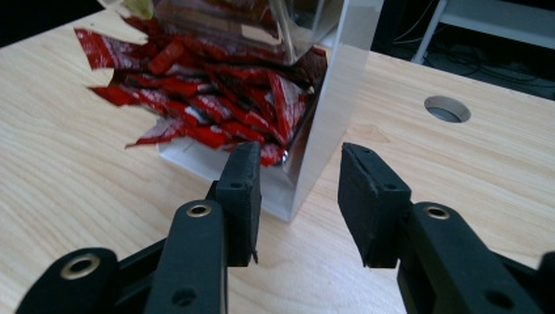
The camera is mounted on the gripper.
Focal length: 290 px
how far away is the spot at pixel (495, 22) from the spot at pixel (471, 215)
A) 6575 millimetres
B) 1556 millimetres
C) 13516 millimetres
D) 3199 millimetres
B

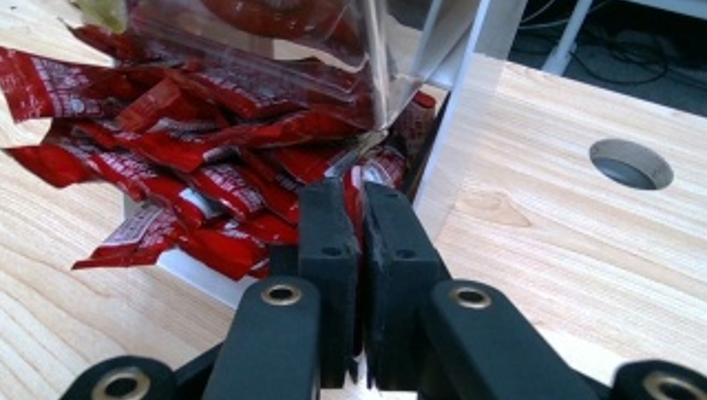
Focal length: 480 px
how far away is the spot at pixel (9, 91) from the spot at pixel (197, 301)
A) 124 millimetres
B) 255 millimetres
A

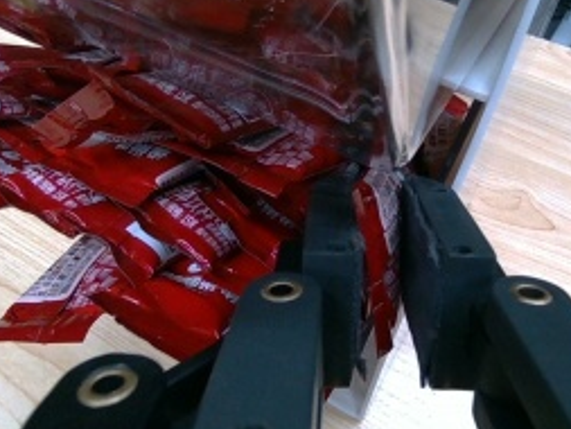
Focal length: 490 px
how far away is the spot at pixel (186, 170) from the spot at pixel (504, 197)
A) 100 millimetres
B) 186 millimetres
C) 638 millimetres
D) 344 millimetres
B

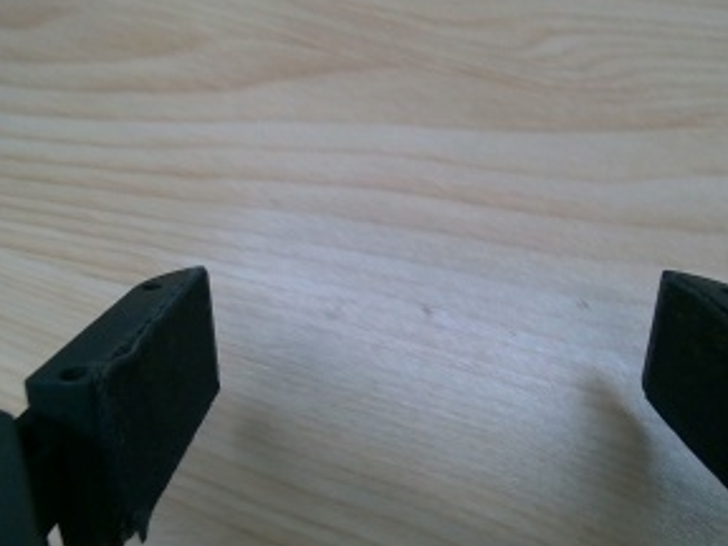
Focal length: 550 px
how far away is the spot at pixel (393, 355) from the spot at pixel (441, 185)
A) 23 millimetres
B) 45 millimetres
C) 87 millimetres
B

